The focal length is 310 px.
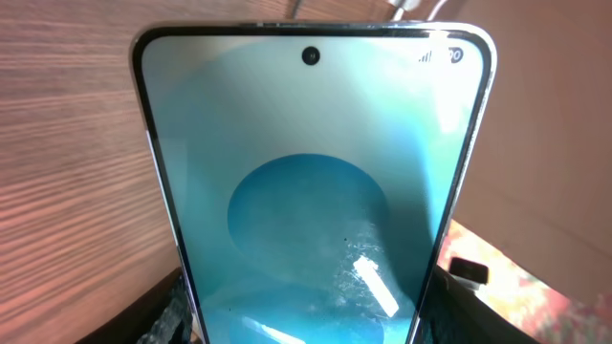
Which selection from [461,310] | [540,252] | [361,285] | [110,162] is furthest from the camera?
[540,252]

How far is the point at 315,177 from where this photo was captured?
0.078 m

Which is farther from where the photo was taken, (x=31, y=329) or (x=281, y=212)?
(x=31, y=329)

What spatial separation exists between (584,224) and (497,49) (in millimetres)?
445

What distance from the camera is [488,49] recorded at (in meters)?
0.064

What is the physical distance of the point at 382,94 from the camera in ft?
0.224

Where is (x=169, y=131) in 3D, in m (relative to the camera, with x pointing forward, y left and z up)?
(0.074, 0.033, 0.010)

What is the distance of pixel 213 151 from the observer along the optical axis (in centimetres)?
7.6

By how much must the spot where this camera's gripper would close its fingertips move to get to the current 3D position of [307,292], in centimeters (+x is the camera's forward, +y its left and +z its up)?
(0.0, -0.1, -0.3)

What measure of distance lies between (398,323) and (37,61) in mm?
172

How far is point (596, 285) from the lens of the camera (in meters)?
0.730

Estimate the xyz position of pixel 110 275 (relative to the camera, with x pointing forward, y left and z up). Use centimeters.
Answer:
(26.0, 16.7, -8.7)

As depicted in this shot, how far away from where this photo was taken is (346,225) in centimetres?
8.4

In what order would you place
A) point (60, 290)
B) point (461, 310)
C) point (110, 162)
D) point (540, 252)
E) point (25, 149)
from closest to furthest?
point (461, 310) < point (25, 149) < point (110, 162) < point (60, 290) < point (540, 252)

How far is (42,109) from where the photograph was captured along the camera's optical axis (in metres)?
0.139

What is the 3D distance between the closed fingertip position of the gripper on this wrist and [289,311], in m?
0.012

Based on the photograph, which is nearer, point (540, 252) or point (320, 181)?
point (320, 181)

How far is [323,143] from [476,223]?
0.886 m

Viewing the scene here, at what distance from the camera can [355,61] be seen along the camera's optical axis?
0.065 m

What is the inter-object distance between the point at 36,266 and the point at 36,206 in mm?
52

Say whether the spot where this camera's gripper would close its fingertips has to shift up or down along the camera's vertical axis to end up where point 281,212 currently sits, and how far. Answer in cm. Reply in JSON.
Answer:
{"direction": "up", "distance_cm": 2.3}

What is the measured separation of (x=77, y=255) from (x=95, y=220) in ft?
0.105

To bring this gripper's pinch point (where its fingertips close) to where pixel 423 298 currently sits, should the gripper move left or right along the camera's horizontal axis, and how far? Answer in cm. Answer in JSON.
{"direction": "right", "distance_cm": 3.3}

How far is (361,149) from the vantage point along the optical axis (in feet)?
0.244

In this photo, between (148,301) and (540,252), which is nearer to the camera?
(148,301)

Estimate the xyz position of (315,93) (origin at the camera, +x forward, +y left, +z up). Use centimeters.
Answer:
(6.9, -0.2, 1.8)
